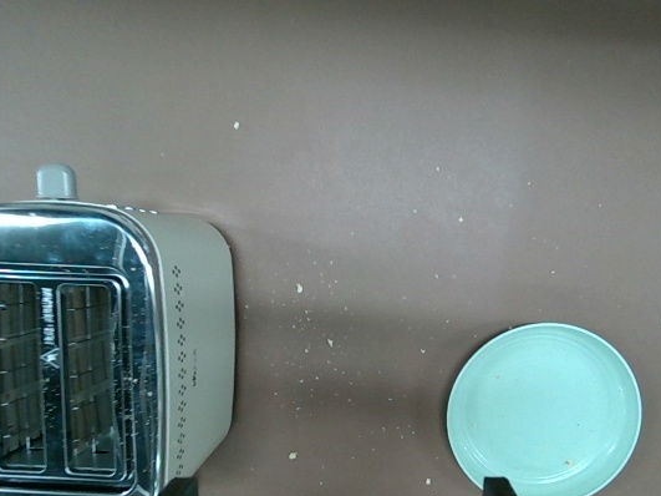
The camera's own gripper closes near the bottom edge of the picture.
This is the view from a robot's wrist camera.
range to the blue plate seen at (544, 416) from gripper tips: 40.1 cm
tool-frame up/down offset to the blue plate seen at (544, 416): down by 8.7 cm
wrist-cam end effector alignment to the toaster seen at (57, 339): left by 21.0 cm, up by 2.3 cm
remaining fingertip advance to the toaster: 17.3 cm
